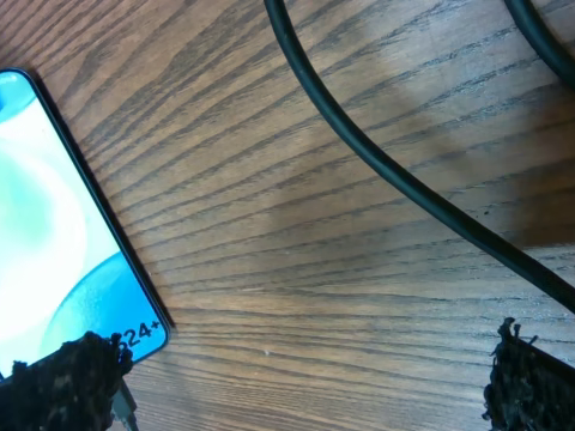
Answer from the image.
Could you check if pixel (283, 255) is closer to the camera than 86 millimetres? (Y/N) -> N
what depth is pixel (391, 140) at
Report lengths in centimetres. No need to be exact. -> 12 centimetres.
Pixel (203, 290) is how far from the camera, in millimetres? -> Around 194 millimetres.
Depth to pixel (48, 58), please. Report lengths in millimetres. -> That's 187 millimetres.
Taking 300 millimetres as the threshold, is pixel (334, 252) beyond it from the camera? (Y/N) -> N
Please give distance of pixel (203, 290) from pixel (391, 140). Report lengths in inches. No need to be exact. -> About 5 inches, straight-line.
